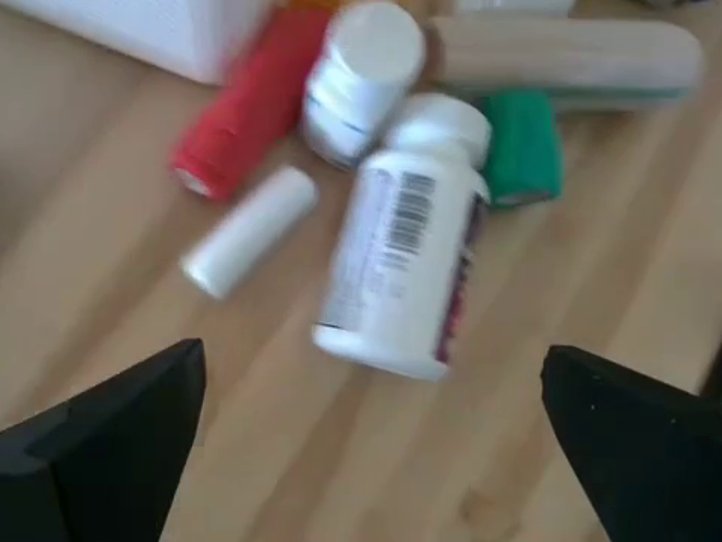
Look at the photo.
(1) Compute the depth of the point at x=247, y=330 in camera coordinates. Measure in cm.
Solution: 26.0 cm, roughly.
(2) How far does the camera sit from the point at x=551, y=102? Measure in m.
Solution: 0.292 m, roughly.
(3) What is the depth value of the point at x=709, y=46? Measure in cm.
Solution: Depth: 36.7 cm.
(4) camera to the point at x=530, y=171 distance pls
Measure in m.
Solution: 0.259 m from the camera.
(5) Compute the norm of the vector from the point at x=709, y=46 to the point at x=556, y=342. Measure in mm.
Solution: My estimate is 251 mm.
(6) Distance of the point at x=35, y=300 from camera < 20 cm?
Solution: no
